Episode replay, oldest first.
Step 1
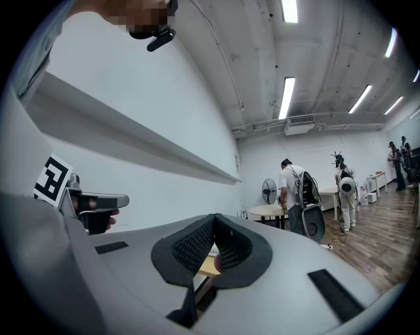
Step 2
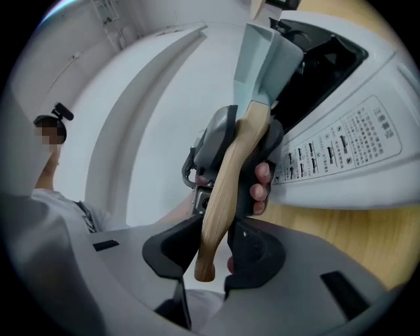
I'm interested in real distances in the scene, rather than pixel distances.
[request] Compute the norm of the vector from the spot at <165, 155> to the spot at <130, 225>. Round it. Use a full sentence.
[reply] The spot at <165, 155> and the spot at <130, 225> are 0.4 m apart.
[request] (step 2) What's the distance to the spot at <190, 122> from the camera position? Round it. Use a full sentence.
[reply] The range from the camera to the spot at <190, 122> is 0.5 m.
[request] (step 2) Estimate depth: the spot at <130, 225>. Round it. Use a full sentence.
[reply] Measured from the camera, the spot at <130, 225> is 0.4 m away.
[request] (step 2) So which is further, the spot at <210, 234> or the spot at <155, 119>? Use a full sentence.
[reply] Seen from the camera, of the spot at <210, 234> and the spot at <155, 119> the further one is the spot at <155, 119>.
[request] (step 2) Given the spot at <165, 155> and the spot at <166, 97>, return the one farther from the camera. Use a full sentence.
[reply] Of the spot at <165, 155> and the spot at <166, 97>, the camera is farther from the spot at <166, 97>.
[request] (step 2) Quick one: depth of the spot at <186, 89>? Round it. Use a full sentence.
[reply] The distance between the lens and the spot at <186, 89> is 0.5 m.
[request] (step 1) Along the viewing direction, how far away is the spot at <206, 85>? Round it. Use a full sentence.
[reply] The spot at <206, 85> has a depth from the camera of 1.5 m.
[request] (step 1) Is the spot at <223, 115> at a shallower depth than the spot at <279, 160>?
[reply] Yes
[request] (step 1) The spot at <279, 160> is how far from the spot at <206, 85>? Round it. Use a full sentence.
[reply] The real-world distance between the spot at <206, 85> and the spot at <279, 160> is approximately 3.1 m.
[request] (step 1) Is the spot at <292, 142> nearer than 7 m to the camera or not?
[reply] Yes
